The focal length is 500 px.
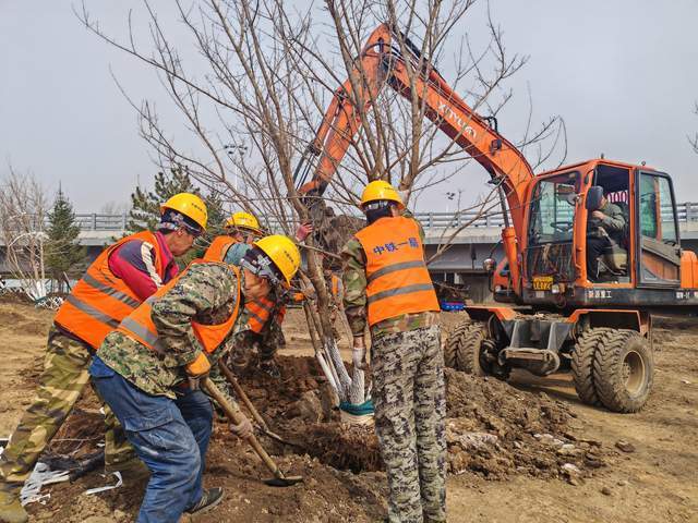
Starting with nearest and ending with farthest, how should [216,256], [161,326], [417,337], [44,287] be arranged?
[161,326], [417,337], [216,256], [44,287]

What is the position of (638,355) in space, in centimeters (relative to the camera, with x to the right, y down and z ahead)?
(364, 119, 634)

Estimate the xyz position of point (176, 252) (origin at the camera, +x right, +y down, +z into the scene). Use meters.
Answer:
(-1.25, -0.07, 3.64)

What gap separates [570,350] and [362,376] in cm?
323

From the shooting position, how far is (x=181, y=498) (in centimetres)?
252

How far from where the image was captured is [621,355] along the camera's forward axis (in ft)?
19.3

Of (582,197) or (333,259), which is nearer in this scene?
(333,259)

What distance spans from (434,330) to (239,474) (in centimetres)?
172

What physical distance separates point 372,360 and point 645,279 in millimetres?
5104

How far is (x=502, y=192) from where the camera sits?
15.0 feet

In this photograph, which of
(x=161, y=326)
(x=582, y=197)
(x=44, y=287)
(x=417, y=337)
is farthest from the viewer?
(x=44, y=287)

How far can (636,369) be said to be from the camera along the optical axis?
21.0 ft

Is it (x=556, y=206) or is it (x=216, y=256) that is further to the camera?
(x=556, y=206)

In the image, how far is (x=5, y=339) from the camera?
35.9 ft

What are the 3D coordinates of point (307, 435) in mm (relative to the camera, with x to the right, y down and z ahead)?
(-371, 1536, 4449)

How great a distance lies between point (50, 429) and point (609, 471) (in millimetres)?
4262

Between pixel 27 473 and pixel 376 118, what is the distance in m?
3.34

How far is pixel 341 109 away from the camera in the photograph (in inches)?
180

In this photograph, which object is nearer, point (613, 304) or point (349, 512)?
point (349, 512)

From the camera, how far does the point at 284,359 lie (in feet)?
22.4

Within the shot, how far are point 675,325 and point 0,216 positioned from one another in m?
24.1

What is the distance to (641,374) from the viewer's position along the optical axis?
6375 millimetres

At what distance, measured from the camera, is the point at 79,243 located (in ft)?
81.6
